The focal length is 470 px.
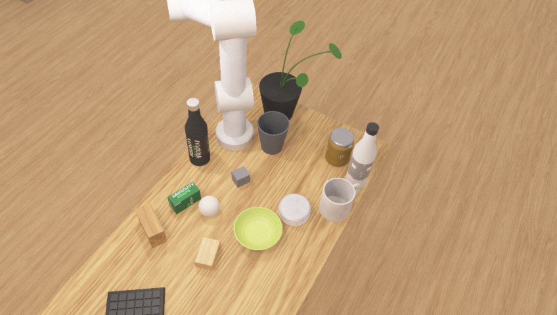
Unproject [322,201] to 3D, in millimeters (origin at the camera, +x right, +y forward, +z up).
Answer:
(115, 1234, -117)

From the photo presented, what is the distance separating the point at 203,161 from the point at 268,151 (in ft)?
0.62

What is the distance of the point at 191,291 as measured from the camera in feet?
3.67

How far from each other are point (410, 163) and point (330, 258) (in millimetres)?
670

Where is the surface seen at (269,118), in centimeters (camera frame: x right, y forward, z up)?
(-2.6, 136.1, 11.3)

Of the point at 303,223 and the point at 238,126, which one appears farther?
the point at 238,126

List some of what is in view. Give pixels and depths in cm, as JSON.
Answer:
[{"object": "can", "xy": [294, 209], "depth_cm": 123.2}, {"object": "bowl", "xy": [257, 228], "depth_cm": 122.7}, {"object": "bottle", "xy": [196, 134], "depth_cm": 123.4}, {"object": "ball", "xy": [209, 206], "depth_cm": 120.6}]

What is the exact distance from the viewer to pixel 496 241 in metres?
2.06

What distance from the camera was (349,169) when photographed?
1.29 meters

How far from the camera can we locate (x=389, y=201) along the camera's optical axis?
215.6 centimetres

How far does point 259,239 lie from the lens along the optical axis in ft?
3.96

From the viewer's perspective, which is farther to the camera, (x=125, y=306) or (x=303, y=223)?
(x=303, y=223)

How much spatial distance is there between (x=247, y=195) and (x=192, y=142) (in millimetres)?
210

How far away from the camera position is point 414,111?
2.51 metres

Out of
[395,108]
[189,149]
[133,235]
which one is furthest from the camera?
[395,108]

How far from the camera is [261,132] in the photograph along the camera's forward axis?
1.31 m

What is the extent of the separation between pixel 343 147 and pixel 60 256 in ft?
4.26

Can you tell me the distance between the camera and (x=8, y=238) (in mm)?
1938
